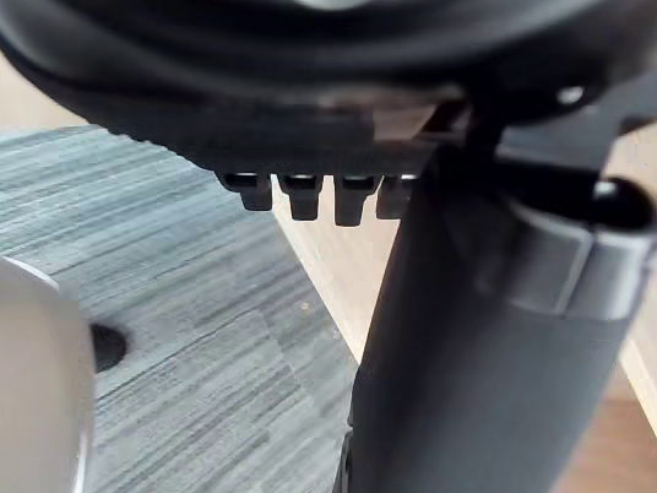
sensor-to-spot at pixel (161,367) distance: 54.9cm
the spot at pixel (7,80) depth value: 39.6cm
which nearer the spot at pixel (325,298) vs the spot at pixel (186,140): the spot at pixel (186,140)
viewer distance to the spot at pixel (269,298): 65.0cm
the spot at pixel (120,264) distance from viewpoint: 55.5cm
